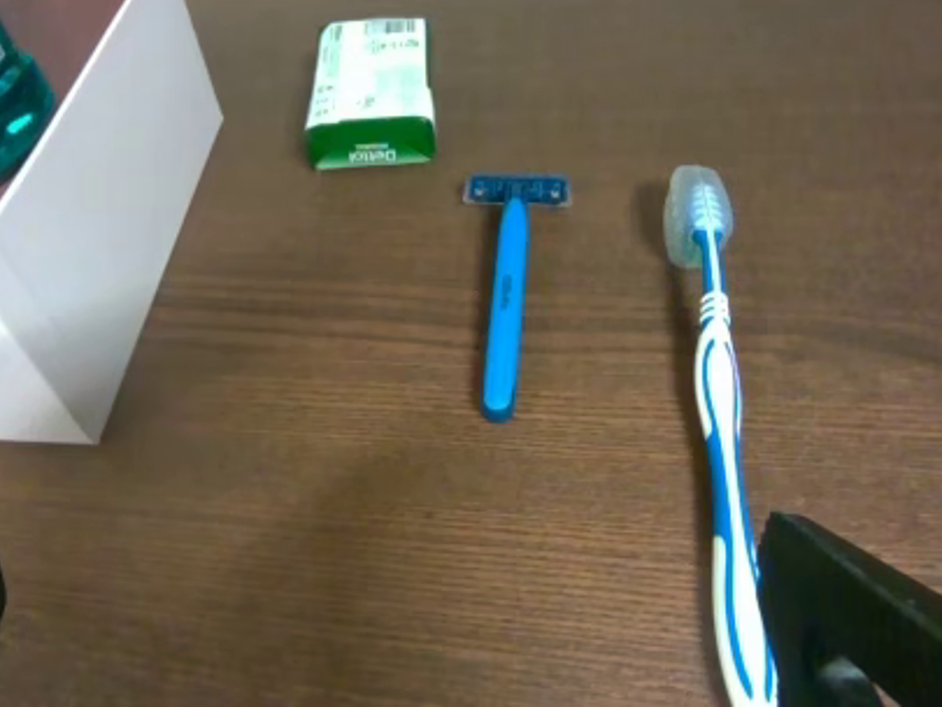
**Question:** Is the blue-and-white toothbrush near (701,217) less than 40 centimeters from the gripper's fingertips? (yes/no)
**Answer:** Yes

**Question:** What's the along-axis gap between the gripper tips and the blue razor near (515,191) in centimetres? Leave out the unit.
**Answer:** 22.7

**Question:** Does the blue razor near (515,191) appear on the left or right relative to the tool tip?
**Answer:** right

